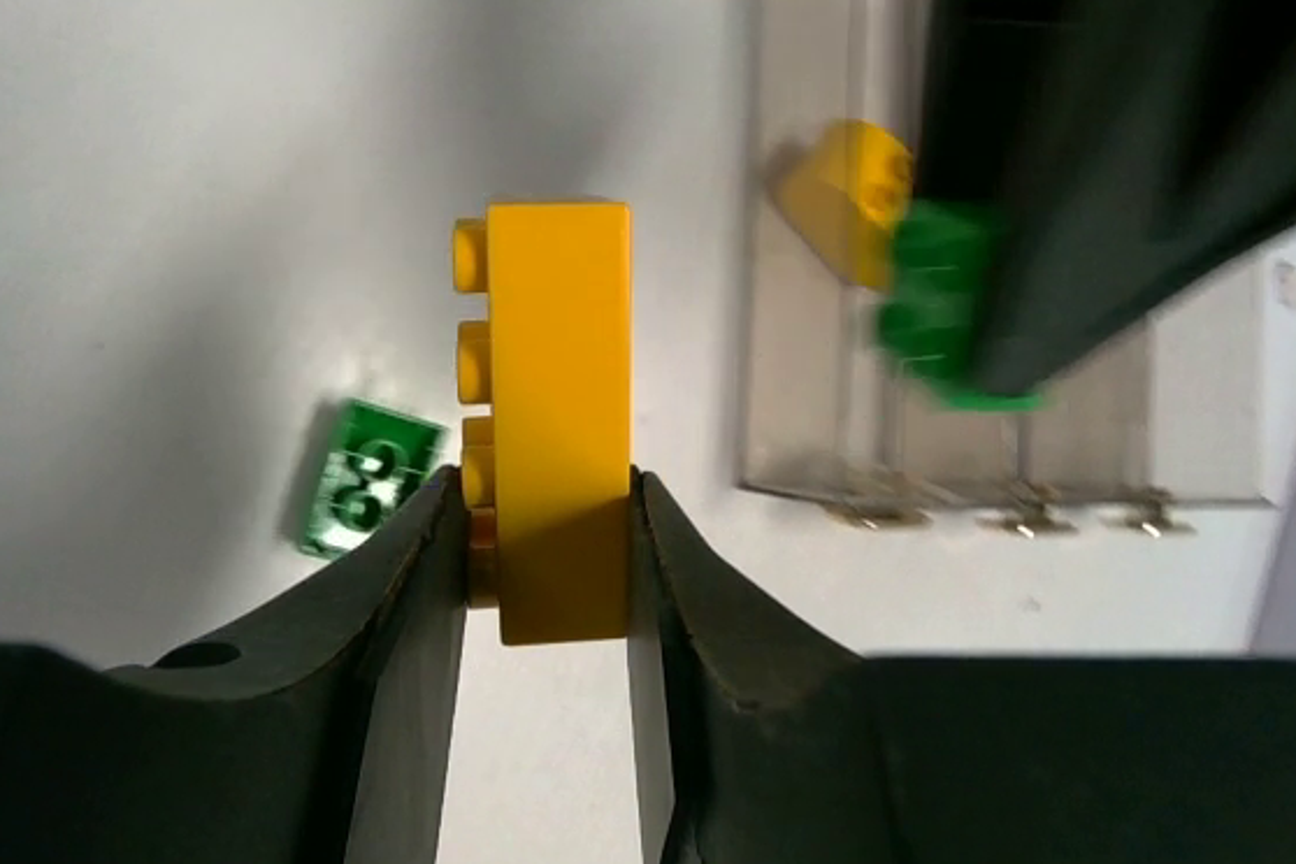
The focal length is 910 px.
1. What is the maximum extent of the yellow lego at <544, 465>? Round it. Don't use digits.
Six centimetres.
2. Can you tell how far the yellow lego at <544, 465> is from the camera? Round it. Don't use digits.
Thirteen centimetres.
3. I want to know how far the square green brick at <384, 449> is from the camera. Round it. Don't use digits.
Twenty-eight centimetres.
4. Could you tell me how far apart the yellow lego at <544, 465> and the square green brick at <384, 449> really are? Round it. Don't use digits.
Sixteen centimetres.
